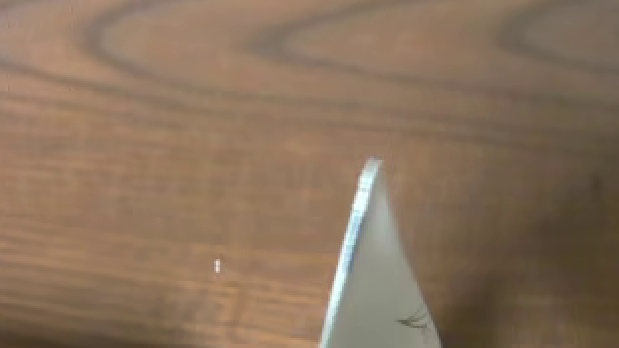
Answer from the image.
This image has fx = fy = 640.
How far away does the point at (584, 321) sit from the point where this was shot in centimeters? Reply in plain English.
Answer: The camera sees the point at (584, 321) at a depth of 26.6 centimeters.
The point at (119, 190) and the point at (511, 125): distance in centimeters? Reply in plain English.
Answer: The point at (119, 190) and the point at (511, 125) sit about 20.2 centimeters from each other.
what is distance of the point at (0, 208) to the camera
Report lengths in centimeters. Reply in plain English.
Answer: The point at (0, 208) sits 35.2 centimeters from the camera.
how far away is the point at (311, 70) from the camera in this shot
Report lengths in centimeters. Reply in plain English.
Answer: The distance from the camera to the point at (311, 70) comes out to 34.7 centimeters.
